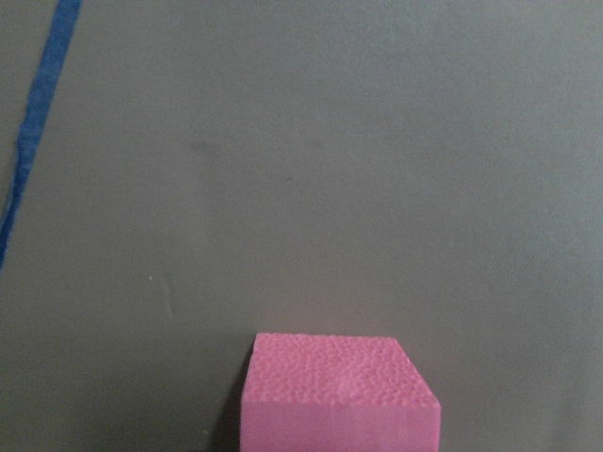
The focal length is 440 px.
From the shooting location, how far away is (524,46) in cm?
18.3

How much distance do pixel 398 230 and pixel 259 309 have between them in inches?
2.73

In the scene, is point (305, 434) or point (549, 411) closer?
point (305, 434)

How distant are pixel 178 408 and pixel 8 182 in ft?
0.399

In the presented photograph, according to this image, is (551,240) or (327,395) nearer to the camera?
(327,395)

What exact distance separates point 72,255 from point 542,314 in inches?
8.15

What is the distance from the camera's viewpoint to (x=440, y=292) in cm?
19.1

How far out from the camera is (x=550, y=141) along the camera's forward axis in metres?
0.187

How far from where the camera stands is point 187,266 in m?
0.188

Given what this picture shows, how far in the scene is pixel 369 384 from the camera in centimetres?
13.9

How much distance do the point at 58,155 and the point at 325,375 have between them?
141 mm

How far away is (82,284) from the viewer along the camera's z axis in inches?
7.40

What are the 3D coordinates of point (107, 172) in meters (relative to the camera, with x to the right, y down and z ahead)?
(-0.082, -0.022, 0.184)

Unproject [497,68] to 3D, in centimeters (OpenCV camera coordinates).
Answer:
(8.2, -6.6, 18.4)

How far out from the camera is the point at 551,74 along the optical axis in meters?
0.184

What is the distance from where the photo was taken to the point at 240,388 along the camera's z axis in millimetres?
193

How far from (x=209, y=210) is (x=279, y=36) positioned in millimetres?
78

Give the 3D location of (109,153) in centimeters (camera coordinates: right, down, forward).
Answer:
(-8.1, -3.0, 18.4)

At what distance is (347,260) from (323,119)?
0.061 meters

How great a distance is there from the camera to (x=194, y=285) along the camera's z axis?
18.9 cm

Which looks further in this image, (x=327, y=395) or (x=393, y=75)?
(x=393, y=75)
